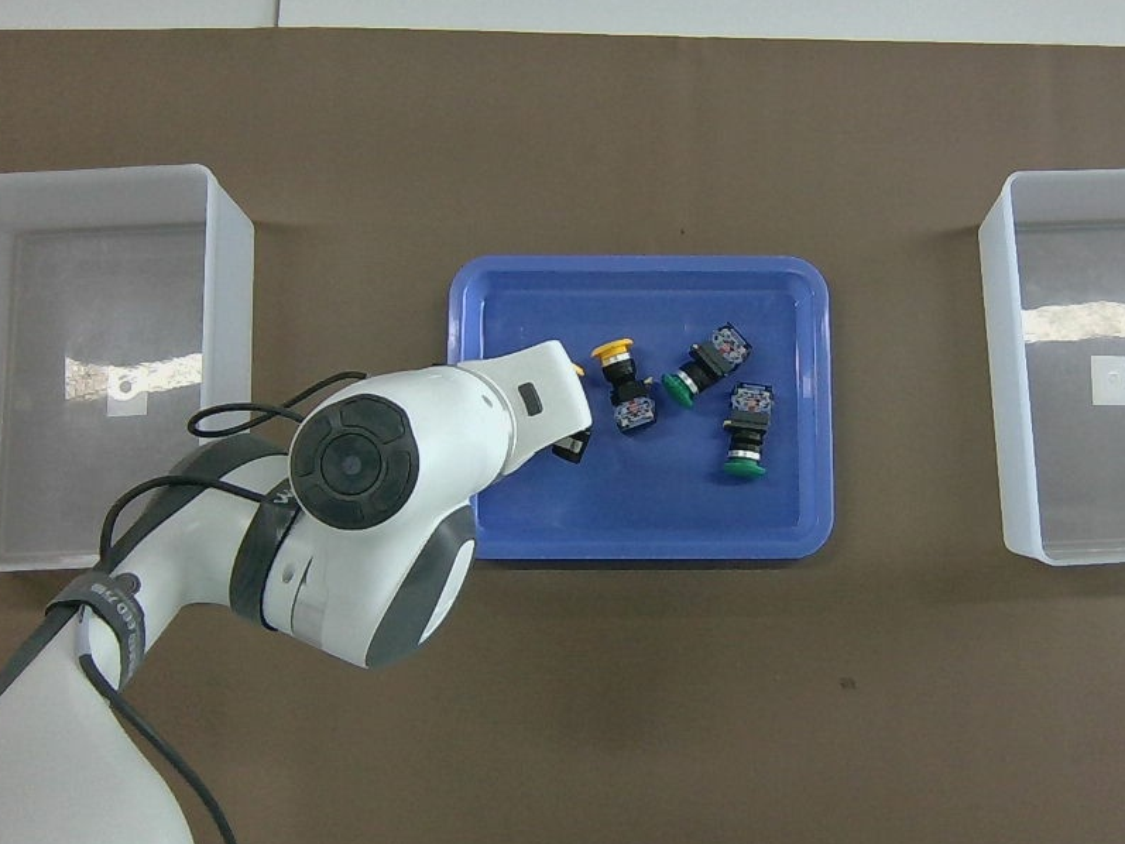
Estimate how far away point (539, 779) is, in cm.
84.0
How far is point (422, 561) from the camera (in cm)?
55.8
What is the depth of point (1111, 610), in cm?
85.8
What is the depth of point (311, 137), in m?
0.911
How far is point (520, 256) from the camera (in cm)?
88.0
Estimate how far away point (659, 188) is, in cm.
90.8
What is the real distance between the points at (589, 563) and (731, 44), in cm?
51.1
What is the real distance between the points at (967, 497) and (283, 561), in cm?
58.6
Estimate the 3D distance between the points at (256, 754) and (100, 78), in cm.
64.9
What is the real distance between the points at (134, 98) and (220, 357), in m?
0.319
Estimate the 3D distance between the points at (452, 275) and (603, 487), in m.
0.240
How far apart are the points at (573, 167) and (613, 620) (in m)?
0.420
